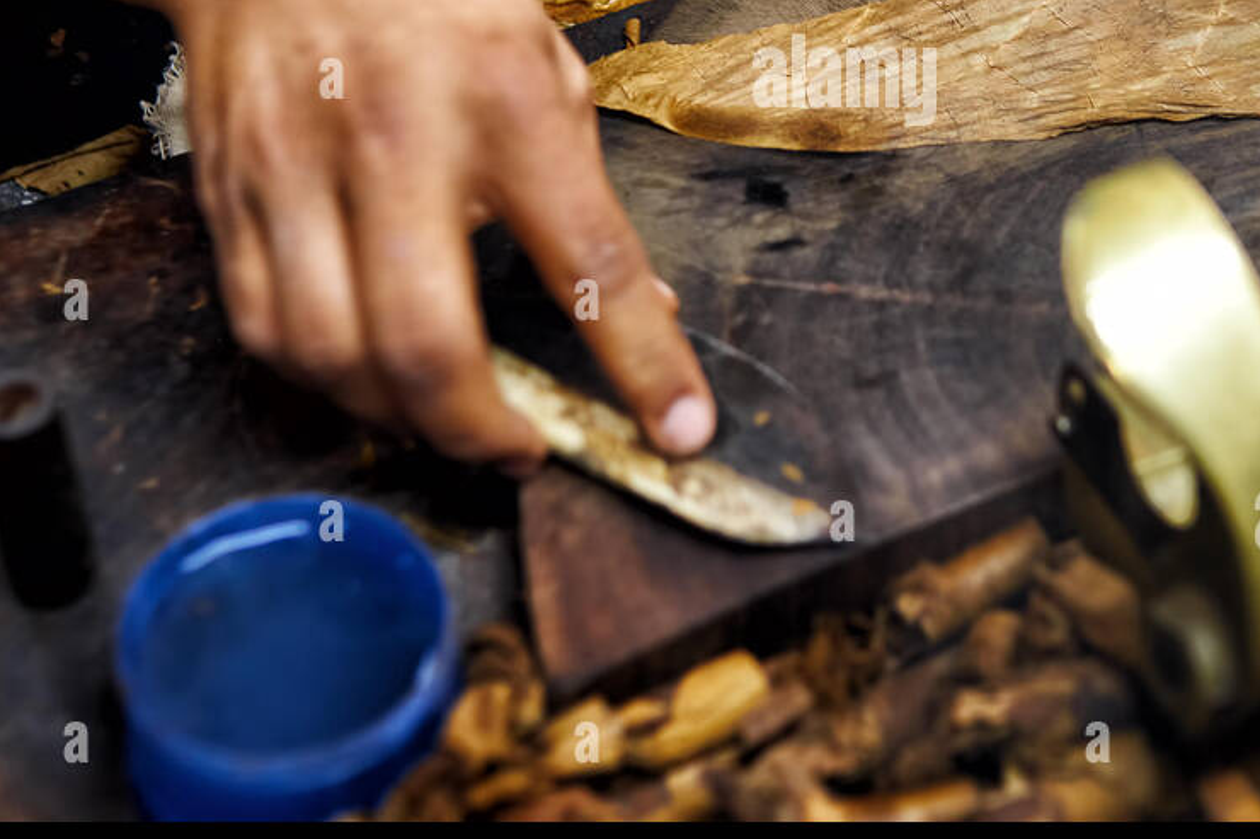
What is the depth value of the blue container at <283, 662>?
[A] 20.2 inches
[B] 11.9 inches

[A]

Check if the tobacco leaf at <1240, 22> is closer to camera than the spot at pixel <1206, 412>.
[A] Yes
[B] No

[B]

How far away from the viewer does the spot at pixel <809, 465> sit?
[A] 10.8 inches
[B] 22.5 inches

[B]

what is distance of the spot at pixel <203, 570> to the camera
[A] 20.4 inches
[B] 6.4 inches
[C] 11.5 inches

[A]

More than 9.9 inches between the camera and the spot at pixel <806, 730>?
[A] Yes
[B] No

[A]

